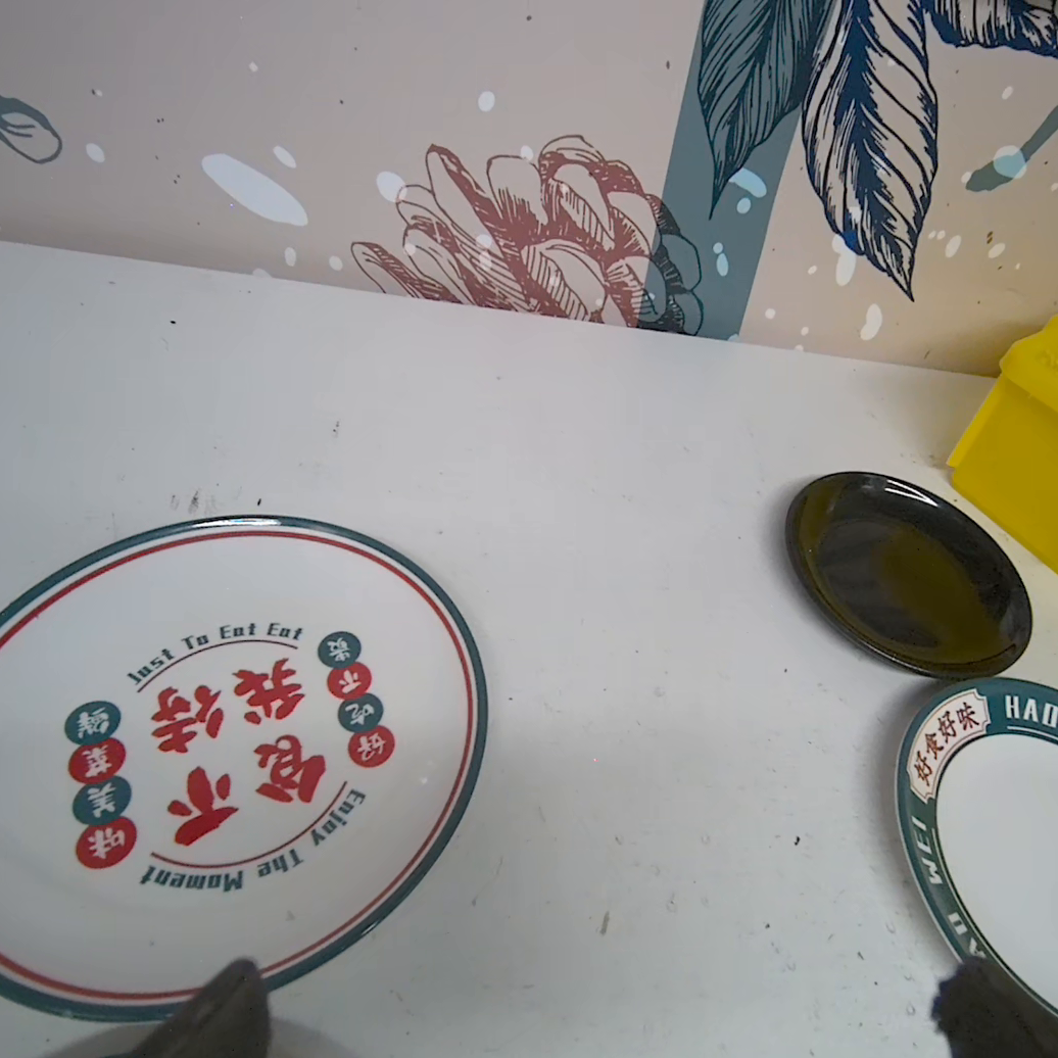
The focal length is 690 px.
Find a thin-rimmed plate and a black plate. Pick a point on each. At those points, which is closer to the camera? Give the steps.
Thin-rimmed plate: pixel (188, 776), depth ≈ 26.8 cm
Black plate: pixel (903, 568), depth ≈ 42.2 cm
Compare the depths: 26.8 < 42.2
Closer to the camera: thin-rimmed plate
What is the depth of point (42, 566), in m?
0.317
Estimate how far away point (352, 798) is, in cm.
27.5
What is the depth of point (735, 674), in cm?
35.6
